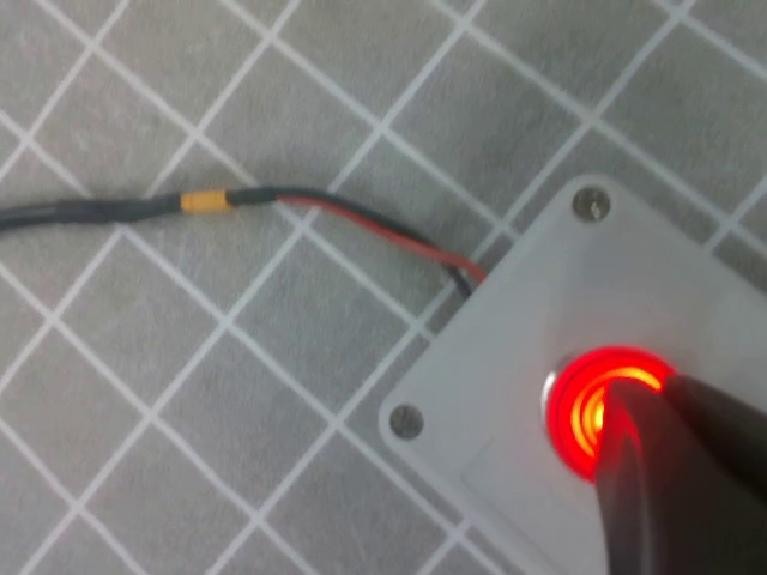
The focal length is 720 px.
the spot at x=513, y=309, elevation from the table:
6.5 centimeters.
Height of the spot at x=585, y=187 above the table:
6.3 centimeters.
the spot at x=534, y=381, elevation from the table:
6.6 centimeters.
